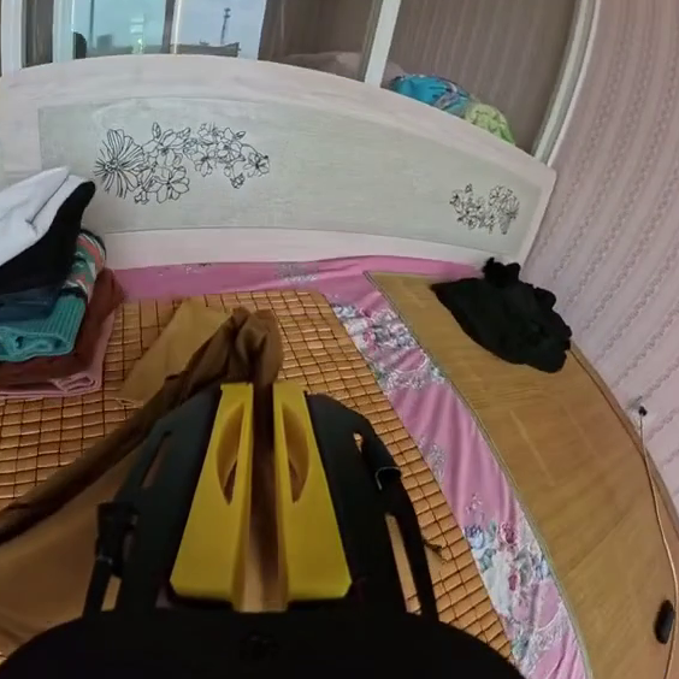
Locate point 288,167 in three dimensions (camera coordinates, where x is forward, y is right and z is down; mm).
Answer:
(867, -121, -471)

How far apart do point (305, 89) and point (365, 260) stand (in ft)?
1.931

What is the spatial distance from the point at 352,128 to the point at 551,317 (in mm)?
1056

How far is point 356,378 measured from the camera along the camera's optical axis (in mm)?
794

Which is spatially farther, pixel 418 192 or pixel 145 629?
pixel 418 192

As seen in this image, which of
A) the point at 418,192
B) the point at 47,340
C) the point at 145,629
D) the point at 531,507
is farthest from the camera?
the point at 418,192

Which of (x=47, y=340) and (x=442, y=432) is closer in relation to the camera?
(x=47, y=340)

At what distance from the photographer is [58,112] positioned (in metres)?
0.495

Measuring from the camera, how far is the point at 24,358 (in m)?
0.393

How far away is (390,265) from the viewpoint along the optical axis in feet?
4.069

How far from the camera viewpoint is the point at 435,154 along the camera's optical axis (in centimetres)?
103.6

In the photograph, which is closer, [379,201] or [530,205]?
[379,201]

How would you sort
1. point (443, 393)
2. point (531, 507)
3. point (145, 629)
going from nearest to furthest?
point (145, 629) → point (531, 507) → point (443, 393)

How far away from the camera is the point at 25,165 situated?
1.678 ft

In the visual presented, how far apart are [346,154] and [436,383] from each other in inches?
26.54

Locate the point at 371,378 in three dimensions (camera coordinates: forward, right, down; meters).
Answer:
(0.809, 0.077, 0.091)

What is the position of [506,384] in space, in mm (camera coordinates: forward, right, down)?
(970, 506, 120)

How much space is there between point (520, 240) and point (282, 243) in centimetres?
113.3

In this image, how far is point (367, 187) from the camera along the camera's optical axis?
1.015 metres

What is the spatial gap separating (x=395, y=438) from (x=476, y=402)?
30.2 cm

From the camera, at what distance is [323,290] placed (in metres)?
1.029

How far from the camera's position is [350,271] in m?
1.152

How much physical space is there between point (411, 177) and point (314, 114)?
0.387 metres
